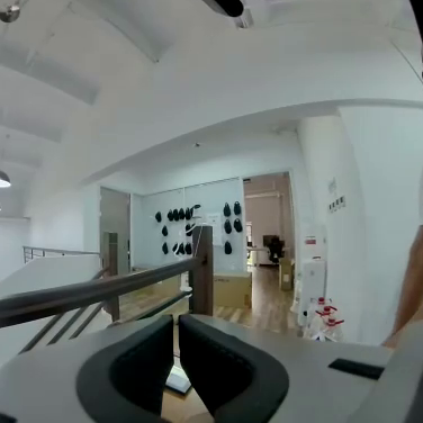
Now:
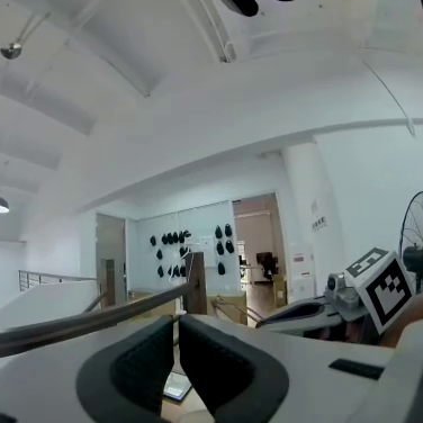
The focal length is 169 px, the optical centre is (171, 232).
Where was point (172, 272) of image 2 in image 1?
[177, 250]
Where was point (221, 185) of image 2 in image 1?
[231, 160]
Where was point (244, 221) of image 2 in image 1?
[252, 201]
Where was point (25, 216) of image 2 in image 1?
[28, 191]
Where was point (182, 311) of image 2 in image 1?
[187, 287]
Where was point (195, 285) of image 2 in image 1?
[202, 260]
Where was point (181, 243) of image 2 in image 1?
[188, 220]
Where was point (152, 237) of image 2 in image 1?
[157, 214]
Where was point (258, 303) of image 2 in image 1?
[262, 286]
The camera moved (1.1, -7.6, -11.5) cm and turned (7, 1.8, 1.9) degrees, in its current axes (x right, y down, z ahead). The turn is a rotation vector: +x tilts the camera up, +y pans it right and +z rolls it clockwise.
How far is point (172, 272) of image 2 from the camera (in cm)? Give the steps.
In image 1: (177, 250)
Lens distortion: small
Without the rotation = (177, 250) rotated by (-7, -1.8, -1.9) degrees = (173, 271)
Shift in x = 173 - 172 = 1 px, too small to triangulate
Depth by eye ~ 373.3 cm
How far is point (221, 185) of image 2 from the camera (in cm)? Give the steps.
In image 1: (231, 160)
Lens distortion: too large to triangulate
Depth by eye ~ 342.6 cm
